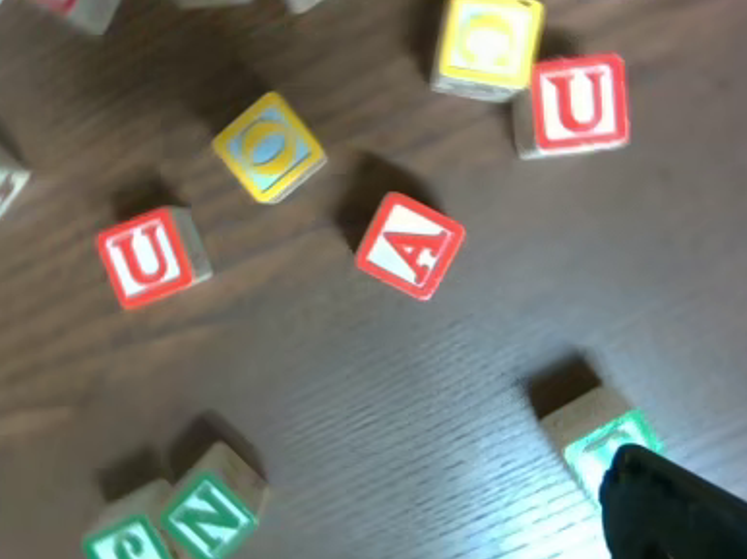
### Fingertips: closer than 0.08 metres to the block?
No

